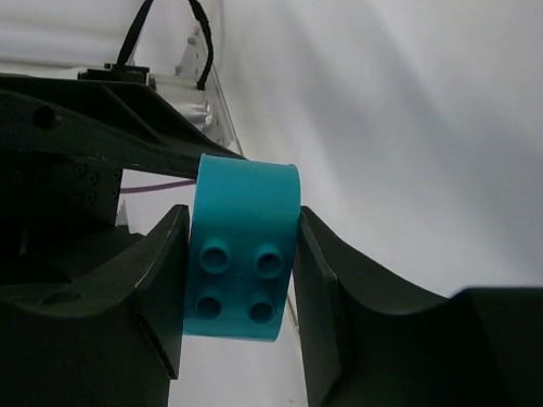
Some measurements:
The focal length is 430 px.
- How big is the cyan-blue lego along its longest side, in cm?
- Roughly 5.4cm.
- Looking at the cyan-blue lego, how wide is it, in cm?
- Somewhere near 3.0cm.
